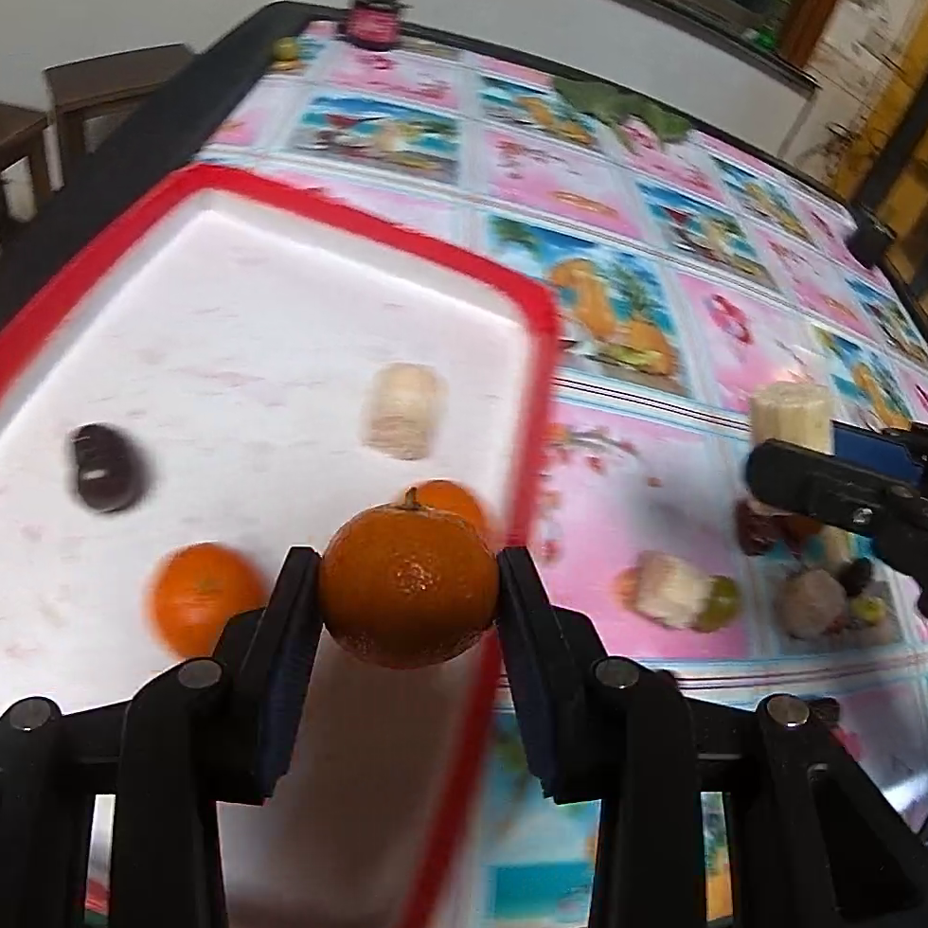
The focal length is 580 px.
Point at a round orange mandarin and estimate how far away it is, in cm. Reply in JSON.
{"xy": [408, 583], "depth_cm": 10.3}
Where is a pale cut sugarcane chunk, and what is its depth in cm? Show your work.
Position in the image: (403, 411)
Edge pixels: (391, 457), (417, 364)
Apparent size = sqrt((417 - 391)^2 + (457 - 364)^2) = 97 px
Real size ≈ 3.8 cm
Distance from the camera = focal length * real size / apparent size = 580 * 3.8 / 97 = 22.7 cm
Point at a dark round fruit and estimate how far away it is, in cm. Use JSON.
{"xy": [110, 468], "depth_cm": 17.3}
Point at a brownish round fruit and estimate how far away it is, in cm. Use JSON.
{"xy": [811, 602], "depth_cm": 21.5}
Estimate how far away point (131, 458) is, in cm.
17.9
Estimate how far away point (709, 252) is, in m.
0.425
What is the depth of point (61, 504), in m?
0.181
